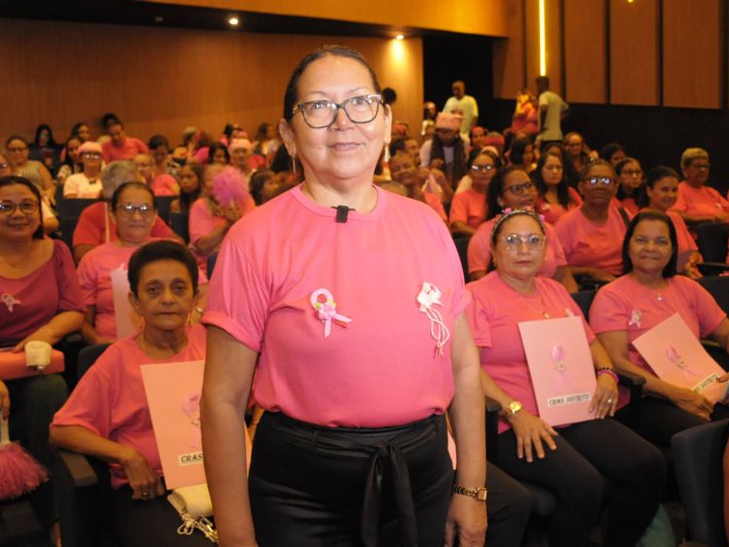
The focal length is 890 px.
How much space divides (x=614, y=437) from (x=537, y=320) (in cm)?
50

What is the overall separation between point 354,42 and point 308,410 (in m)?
15.3

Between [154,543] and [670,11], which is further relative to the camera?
[670,11]

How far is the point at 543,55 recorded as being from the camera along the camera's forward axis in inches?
570

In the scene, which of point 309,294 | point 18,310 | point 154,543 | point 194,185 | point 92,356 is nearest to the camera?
point 309,294

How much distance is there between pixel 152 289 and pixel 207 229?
2.80m

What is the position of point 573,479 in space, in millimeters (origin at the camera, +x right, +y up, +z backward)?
(703, -695, -2984)

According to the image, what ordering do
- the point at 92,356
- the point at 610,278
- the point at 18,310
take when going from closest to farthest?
the point at 92,356, the point at 18,310, the point at 610,278

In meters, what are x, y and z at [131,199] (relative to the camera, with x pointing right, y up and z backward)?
(-1.15, 0.37, -4.38)

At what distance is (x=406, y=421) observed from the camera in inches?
64.4

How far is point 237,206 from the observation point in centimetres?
568

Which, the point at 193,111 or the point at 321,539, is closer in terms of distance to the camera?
the point at 321,539

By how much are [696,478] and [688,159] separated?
543cm

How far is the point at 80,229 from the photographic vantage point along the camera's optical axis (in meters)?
5.24

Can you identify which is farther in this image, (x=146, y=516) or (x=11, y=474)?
(x=11, y=474)

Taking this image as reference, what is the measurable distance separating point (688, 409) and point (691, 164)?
4.12 metres

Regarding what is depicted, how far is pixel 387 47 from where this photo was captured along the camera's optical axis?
16669 mm

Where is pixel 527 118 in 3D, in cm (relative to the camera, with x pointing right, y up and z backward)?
(247, 235, -1341)

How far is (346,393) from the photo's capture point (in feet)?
5.20

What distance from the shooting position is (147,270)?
9.81 ft

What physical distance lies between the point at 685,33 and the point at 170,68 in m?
8.14

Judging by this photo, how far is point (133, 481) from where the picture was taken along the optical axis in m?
2.63

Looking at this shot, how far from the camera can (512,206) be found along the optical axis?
511cm
